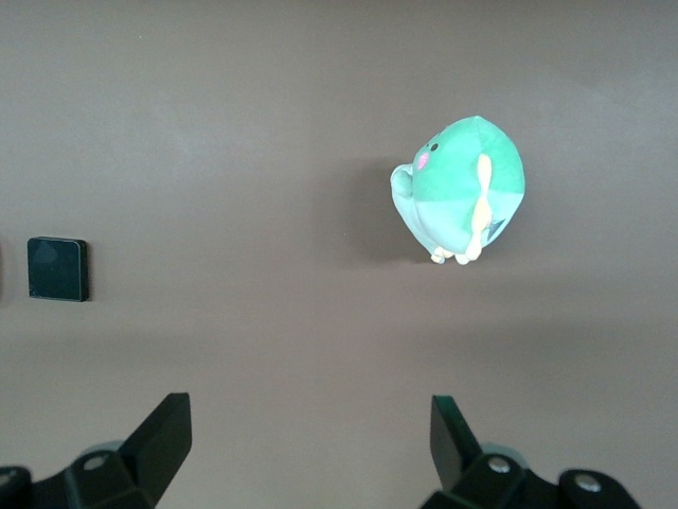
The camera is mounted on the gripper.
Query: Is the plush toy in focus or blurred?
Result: The plush toy looks reasonably sharp and in focus.
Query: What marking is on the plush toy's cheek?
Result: A pink oval spot
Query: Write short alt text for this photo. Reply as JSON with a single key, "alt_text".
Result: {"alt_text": "A teal plush toy and a small dark square object on a plain grey-brown surface, with two black gripper fingers at the bottom edge."}
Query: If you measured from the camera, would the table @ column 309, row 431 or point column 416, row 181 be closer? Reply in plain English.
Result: Point column 416, row 181.
